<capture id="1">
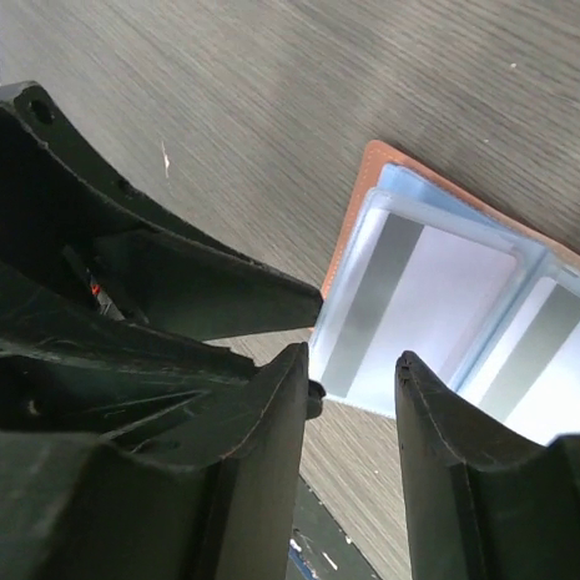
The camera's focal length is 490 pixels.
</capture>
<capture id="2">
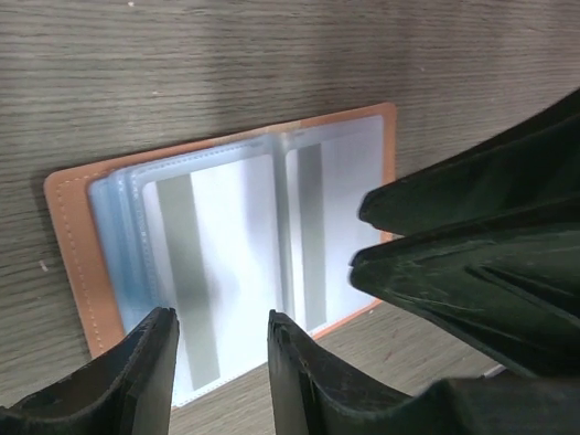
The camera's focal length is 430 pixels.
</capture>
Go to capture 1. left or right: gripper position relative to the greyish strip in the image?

left

